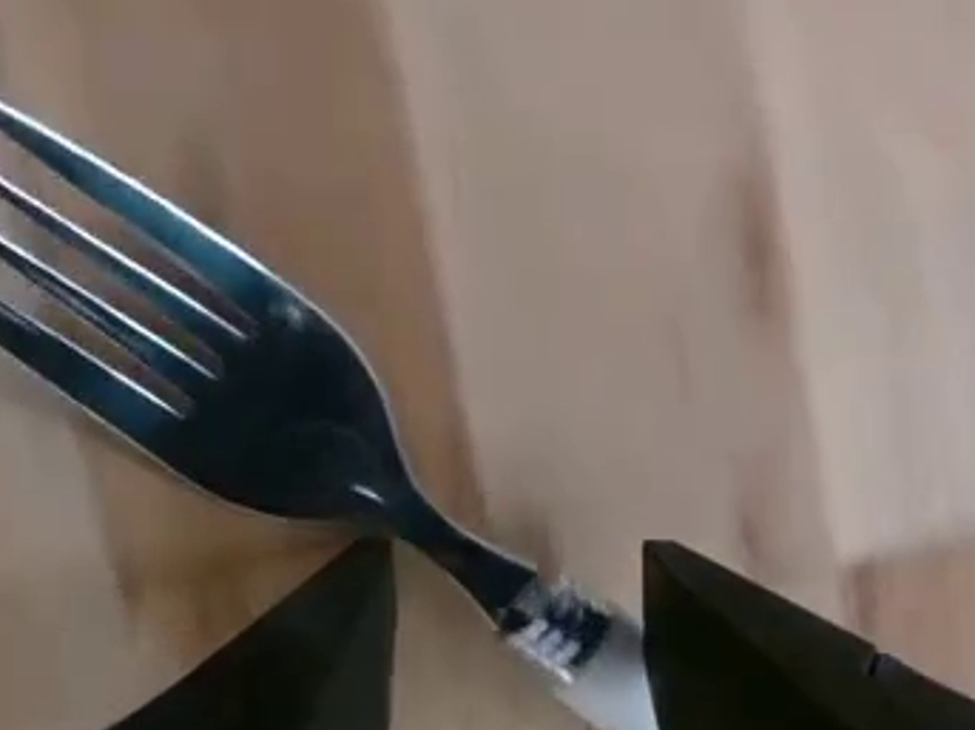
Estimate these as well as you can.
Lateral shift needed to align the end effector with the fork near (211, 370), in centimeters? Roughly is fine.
4 left

